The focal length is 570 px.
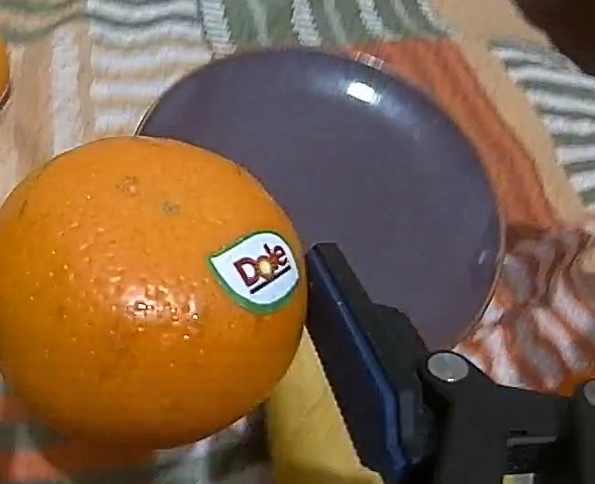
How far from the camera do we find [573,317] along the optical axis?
0.306m

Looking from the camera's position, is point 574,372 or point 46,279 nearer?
point 46,279

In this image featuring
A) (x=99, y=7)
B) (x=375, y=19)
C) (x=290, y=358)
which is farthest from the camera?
(x=375, y=19)

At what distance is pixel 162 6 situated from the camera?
0.342 metres

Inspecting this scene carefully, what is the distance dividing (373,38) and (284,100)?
0.136 metres

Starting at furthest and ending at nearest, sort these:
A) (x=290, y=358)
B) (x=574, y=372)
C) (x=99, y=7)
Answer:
(x=99, y=7), (x=574, y=372), (x=290, y=358)

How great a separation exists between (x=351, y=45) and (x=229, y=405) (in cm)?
34.3

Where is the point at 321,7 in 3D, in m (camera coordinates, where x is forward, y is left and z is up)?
(0.398, -0.023, 0.171)

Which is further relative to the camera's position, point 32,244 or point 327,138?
point 327,138

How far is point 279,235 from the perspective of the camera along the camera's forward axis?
10.4cm

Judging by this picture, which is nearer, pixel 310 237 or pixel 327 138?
pixel 310 237

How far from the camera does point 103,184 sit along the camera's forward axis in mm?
92

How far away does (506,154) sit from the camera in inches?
13.77

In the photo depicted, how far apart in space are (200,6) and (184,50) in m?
0.052

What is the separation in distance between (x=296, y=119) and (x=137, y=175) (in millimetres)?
222

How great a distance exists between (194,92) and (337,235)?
106mm

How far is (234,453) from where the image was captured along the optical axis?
212mm

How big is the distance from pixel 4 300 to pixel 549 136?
1.248ft

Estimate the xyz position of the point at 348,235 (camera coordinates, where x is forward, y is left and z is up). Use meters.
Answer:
(0.286, -0.026, 0.002)

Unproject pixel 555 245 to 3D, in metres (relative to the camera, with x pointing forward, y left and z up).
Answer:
(0.299, -0.147, -0.009)

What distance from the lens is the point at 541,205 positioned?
33.9 cm

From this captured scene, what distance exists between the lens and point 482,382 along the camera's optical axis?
83 millimetres

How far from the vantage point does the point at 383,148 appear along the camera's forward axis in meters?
0.315
